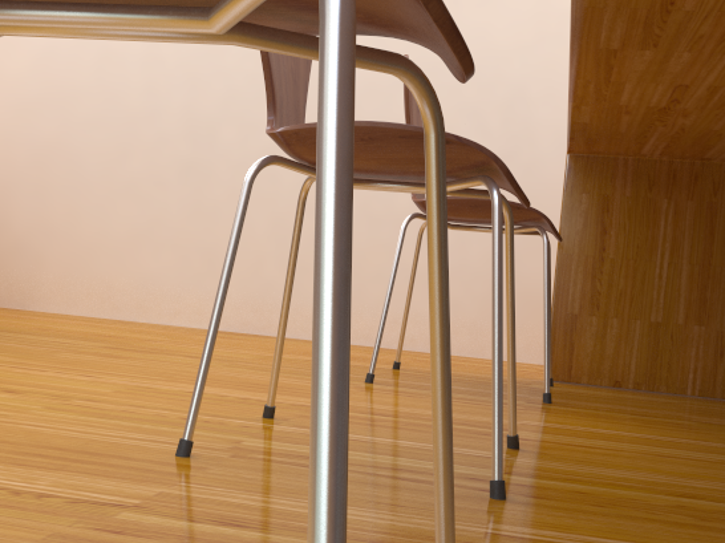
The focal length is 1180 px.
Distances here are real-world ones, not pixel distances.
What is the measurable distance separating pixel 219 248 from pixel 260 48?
311 cm

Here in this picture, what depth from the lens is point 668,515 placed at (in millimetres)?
1296

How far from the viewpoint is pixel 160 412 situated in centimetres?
170

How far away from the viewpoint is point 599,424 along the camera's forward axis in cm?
211

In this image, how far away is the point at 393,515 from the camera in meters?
1.14

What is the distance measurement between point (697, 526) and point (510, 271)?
1.64 ft

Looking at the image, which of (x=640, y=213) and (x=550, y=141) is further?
(x=550, y=141)

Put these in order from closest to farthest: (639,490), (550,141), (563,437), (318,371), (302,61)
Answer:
(318,371) → (639,490) → (302,61) → (563,437) → (550,141)

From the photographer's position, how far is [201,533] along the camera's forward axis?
986 millimetres

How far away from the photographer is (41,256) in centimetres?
376

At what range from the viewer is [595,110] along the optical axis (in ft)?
7.23

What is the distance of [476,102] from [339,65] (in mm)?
3206

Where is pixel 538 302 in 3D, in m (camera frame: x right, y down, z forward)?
(0.51, 0.09, 3.50)

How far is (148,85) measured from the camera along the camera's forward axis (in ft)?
12.2

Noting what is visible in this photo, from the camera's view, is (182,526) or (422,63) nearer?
(182,526)

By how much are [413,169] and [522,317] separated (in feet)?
7.04

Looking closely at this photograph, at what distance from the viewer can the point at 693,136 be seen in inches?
96.2

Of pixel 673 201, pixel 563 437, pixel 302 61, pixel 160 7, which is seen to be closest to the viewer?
pixel 160 7

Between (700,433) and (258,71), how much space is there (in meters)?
2.00

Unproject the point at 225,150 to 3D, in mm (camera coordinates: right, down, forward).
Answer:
(-429, -377, 3665)

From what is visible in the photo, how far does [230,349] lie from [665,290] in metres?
1.06

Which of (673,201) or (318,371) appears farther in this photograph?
(673,201)

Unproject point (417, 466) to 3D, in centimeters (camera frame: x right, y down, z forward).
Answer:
(7, 24, 145)
